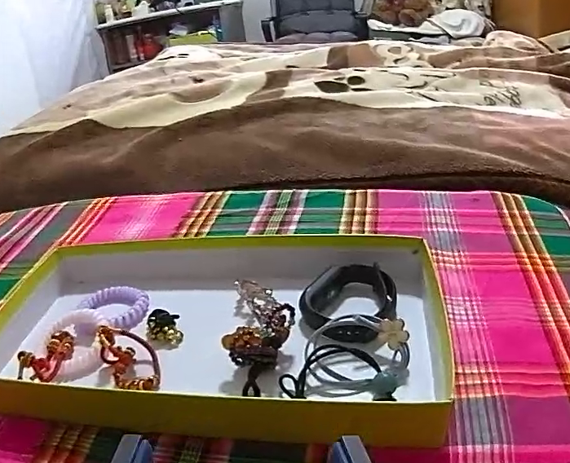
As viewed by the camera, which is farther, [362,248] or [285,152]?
[285,152]

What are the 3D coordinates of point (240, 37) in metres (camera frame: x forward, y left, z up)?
(2.792, 0.237, 1.146)

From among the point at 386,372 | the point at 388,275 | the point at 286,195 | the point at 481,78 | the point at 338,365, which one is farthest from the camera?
the point at 481,78

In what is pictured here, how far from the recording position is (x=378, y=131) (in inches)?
33.07

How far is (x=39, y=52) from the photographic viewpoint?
207.5 cm

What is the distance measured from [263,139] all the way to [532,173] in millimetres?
440

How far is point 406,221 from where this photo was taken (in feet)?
1.378

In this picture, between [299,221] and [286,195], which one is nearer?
[299,221]

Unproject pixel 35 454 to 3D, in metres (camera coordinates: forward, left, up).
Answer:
(0.225, 0.134, -0.116)

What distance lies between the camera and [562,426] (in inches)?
8.49

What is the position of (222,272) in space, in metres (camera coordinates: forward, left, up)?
(0.356, 0.045, -0.029)

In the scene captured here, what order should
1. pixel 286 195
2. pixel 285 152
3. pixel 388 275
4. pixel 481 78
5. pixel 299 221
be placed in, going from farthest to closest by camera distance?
1. pixel 481 78
2. pixel 285 152
3. pixel 286 195
4. pixel 299 221
5. pixel 388 275

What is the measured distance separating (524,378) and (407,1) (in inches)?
105.95

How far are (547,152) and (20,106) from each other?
6.655ft

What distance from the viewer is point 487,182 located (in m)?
0.720

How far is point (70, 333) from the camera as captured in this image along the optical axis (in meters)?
0.316

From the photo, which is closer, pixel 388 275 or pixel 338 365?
pixel 338 365

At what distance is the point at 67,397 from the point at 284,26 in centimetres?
272.0

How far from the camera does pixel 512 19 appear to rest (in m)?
2.241

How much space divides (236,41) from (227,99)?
1.873 meters

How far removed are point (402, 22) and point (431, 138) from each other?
2.016m

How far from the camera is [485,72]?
113.6 cm

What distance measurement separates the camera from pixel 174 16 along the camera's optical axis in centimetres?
264.9
